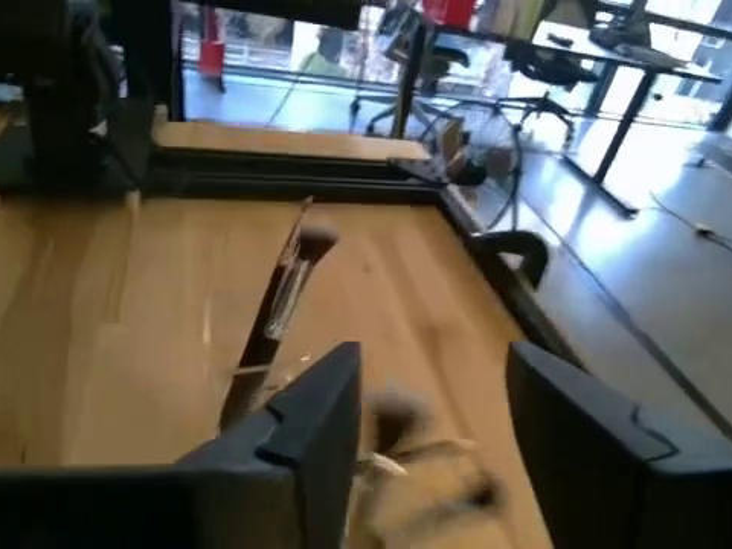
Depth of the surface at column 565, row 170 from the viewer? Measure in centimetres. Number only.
317.1

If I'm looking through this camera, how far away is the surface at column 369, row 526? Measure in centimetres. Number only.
25.6

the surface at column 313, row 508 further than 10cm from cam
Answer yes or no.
No

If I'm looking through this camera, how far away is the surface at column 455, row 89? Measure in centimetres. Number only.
316.8

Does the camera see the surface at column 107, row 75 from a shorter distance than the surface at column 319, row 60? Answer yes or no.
Yes

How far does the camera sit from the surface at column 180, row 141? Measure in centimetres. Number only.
55.2

